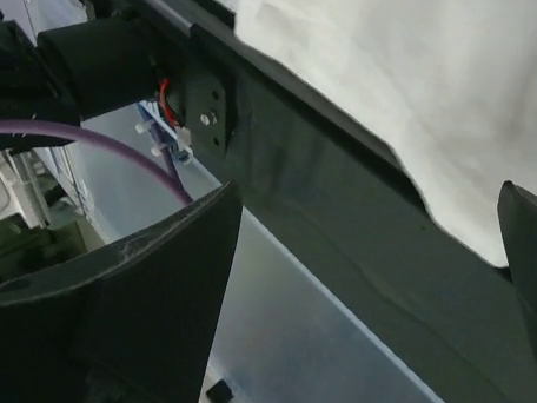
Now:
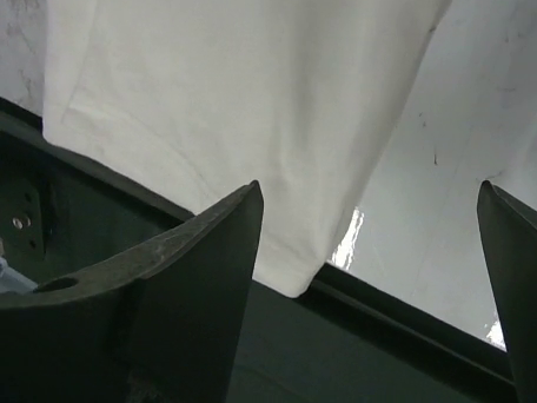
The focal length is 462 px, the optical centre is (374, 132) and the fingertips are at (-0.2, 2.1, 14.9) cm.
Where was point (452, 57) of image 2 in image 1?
out of view
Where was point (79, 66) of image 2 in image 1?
out of view
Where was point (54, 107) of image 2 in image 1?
[250, 1]
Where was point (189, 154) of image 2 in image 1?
[396, 74]
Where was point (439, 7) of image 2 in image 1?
out of view
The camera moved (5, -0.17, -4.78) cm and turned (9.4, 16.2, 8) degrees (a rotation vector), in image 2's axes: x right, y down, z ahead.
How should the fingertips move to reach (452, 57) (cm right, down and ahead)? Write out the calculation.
Match in image 1: out of view, so can't triangulate
Estimated depth ≈ 17.0 cm
Right of the camera = (x - centre x) · depth / focal length = (452 - 374) · 17.0 / 462 = 2.9 cm
Down from the camera = (y - centre y) · depth / focal length = (57 - 132) · 17.0 / 462 = -2.8 cm
Offset = (right, down, depth) - fingertips = (2.9, -2.8, 17.0) - (-0.2, 2.1, 14.9) = (3.1, -4.9, 2.1) cm
Is that point where the fingertips would close? no
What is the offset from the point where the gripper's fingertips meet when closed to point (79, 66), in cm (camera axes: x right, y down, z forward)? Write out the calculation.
Match in image 1: out of view, so can't triangulate
Estimated depth ≈ 25.1 cm
Right of the camera ≈ -16.2 cm
Down from the camera ≈ -3.6 cm
Offset = (right, down, depth) - fingertips = (-16.2, -3.6, 25.1) - (-0.2, 2.1, 14.9) = (-16.0, -5.7, 10.2) cm
Is that point where the fingertips would close? no
